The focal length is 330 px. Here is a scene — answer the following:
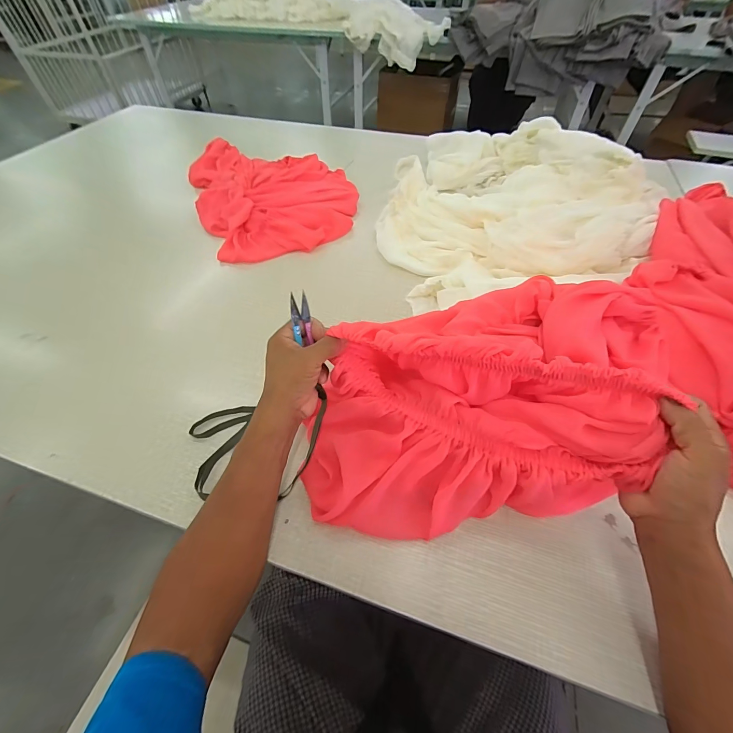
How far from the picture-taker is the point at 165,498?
37.8 centimetres

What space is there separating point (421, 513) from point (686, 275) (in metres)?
0.51

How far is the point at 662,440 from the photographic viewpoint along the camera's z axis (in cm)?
27.7

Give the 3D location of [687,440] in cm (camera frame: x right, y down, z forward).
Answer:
(25.7, 5.9, 26.1)

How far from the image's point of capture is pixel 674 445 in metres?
0.27

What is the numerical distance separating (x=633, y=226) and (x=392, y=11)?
6.456 feet

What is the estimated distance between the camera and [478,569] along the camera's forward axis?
0.34 meters

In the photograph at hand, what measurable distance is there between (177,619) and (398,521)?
211 mm

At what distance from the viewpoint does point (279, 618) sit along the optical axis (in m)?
0.46

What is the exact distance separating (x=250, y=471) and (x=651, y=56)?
2.36 metres

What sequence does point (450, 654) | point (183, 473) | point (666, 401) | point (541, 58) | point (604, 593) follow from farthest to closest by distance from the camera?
point (541, 58), point (450, 654), point (183, 473), point (604, 593), point (666, 401)

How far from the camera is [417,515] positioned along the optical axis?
34.1 centimetres

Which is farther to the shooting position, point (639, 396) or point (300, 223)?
point (300, 223)

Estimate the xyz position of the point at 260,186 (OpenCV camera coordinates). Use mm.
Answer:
(-234, -398, 720)

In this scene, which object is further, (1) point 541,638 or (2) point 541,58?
(2) point 541,58

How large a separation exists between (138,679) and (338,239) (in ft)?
2.20

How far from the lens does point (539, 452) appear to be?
0.32m

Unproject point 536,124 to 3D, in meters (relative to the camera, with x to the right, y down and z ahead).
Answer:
(0.382, -0.542, 0.731)

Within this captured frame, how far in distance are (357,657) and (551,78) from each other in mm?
2419

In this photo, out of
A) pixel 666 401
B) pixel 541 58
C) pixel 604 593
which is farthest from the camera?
pixel 541 58

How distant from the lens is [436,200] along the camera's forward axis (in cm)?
66.1

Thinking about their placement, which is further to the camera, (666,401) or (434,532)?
(434,532)

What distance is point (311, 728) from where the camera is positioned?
382 mm
